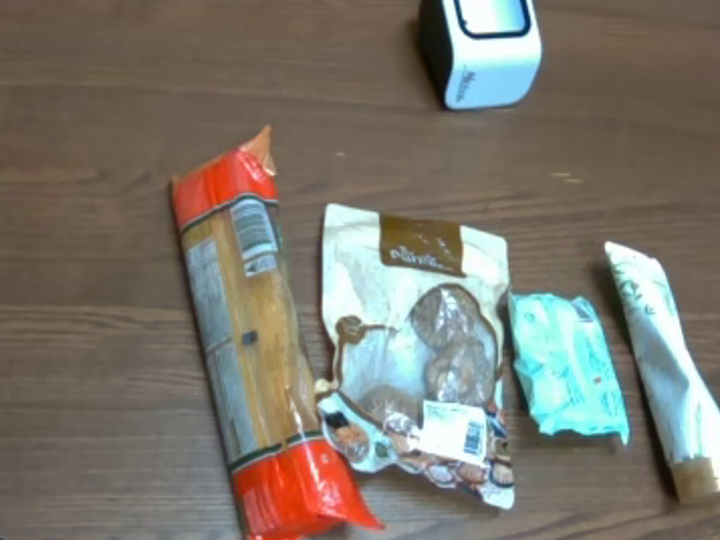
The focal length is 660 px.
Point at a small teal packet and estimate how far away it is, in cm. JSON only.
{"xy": [563, 367], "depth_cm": 48.7}
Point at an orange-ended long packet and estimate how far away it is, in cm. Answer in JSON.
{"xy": [291, 474], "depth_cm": 38.9}
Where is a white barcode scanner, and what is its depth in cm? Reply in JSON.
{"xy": [478, 29], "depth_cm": 56.4}
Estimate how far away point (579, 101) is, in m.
0.648
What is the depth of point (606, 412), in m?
0.476
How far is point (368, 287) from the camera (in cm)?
48.8
